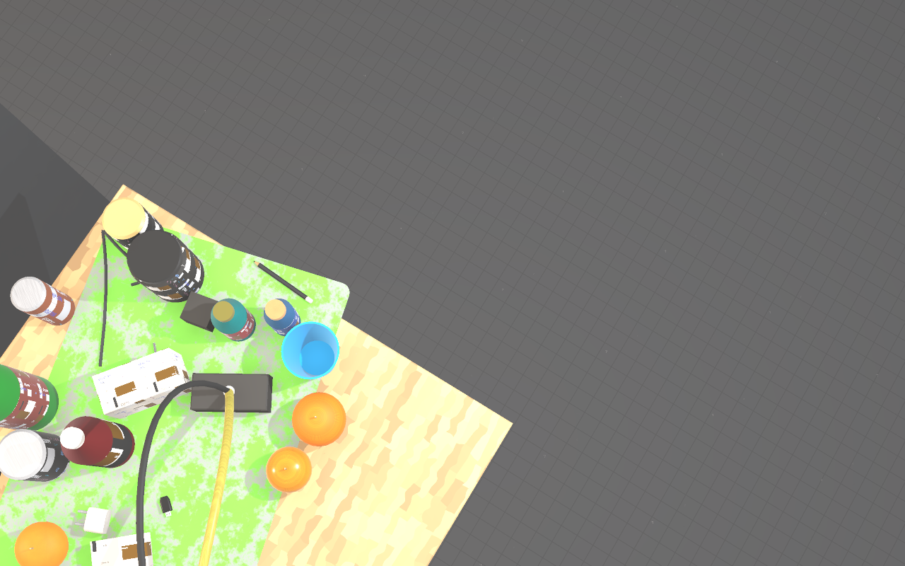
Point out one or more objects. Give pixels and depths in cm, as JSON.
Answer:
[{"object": "plug", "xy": [165, 505], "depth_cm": 163.9}]

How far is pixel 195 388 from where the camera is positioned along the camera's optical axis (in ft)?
5.382

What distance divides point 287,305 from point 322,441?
0.696 ft

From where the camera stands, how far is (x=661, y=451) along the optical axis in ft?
8.535

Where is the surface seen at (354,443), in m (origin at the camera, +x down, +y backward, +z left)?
(0.252, -1.668, 0.153)

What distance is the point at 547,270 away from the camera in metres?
2.693

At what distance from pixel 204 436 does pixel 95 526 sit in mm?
207

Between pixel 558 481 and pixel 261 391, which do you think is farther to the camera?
pixel 558 481

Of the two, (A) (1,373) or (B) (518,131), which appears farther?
(B) (518,131)

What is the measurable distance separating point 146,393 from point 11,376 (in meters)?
0.192

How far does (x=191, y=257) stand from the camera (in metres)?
1.633

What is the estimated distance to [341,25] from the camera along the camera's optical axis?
2.827 metres

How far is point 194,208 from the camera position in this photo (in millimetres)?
2723

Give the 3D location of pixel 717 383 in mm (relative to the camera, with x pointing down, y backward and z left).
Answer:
(249, -2636, -656)

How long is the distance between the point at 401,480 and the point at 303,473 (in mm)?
155

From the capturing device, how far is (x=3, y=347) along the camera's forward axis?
2.305 meters

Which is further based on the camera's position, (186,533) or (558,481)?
(558,481)

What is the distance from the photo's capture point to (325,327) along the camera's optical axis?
63.64 inches
